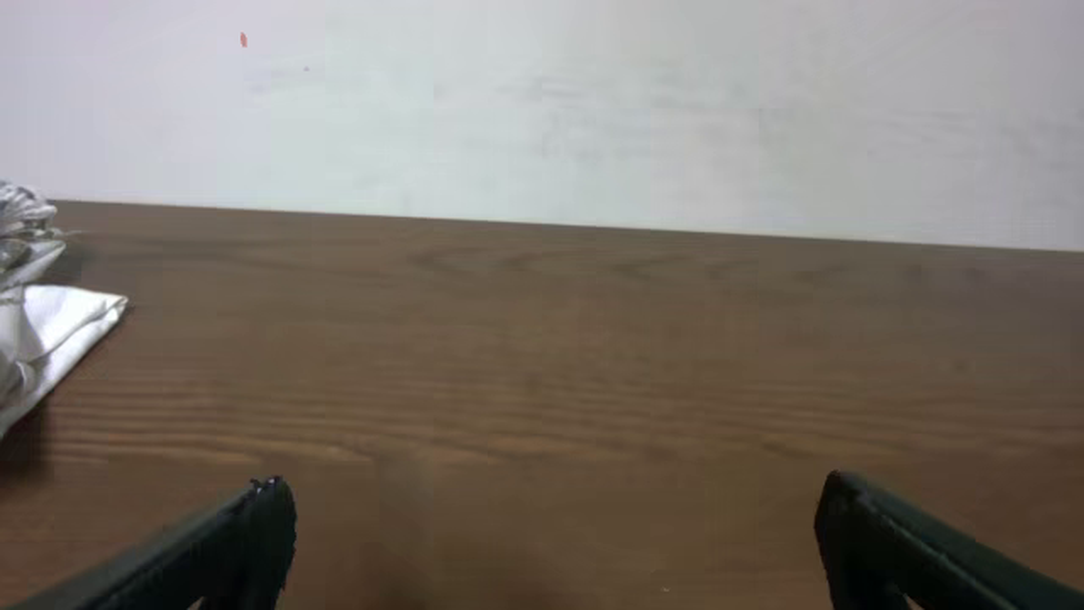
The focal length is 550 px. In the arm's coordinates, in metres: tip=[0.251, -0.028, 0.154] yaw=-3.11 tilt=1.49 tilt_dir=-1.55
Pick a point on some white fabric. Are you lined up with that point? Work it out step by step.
White fabric: at (55, 324)
Spot straight below the gripper: below the picture
Error right in the picture ≈ -0.312 m
Error up in the picture ≈ 0.241 m
Picture right, in the arm's axes = (cos(yaw), sin(yaw)) = (cos(-3.11), sin(-3.11)) = (-1.000, -0.032)
Picture up, in the arm's axes = (-sin(yaw), cos(yaw)) = (0.032, -1.000)
Move = error right × picture right + error up × picture up = -0.312 × (-1.000, -0.032) + 0.241 × (0.032, -1.000) = (0.320, -0.231) m
Goal = tip + move = (0.251, -0.028) + (0.320, -0.231) = (0.571, -0.259) m
Distance to move = √(0.320² + (-0.231)²) = 0.395 m
Lined up (within 0.02 m)? 0.395 ≥ 0.02, so no
